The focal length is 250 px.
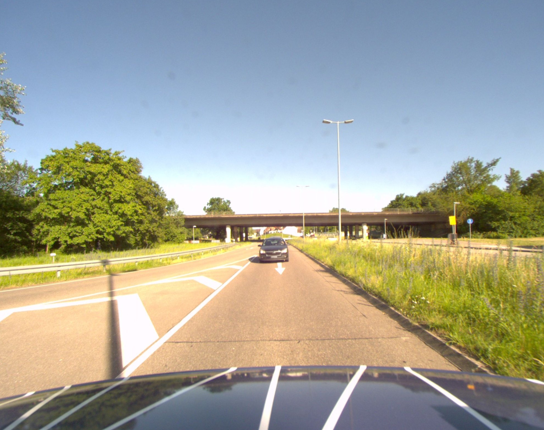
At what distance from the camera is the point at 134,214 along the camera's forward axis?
25643 millimetres

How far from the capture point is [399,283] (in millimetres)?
5649

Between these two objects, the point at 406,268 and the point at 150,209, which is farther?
the point at 150,209

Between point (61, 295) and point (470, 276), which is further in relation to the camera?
point (61, 295)

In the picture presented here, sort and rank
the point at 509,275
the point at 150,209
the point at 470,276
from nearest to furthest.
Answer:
the point at 509,275
the point at 470,276
the point at 150,209

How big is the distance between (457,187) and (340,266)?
61.7 m

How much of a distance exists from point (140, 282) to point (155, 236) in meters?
21.3

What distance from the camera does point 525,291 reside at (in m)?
4.02

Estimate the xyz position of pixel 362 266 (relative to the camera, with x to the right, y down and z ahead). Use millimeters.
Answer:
(3397, 1970, 9179)

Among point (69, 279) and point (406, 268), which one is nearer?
point (406, 268)

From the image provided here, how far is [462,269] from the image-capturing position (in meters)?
5.44

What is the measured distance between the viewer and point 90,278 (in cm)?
1190

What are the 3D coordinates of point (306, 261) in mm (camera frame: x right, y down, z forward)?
(2154, 2868, 15109)

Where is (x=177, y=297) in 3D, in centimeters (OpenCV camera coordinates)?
(-274, 242, 720)

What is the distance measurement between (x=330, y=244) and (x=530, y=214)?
161 ft

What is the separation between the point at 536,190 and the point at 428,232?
2408 cm

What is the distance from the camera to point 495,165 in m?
49.5

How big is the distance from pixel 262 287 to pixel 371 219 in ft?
191

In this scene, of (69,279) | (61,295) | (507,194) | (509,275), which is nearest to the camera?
(509,275)

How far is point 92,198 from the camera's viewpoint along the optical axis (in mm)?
22838

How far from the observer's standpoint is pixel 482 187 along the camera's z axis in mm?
51097

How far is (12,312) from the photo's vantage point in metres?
6.33

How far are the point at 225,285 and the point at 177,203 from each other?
53.5 m
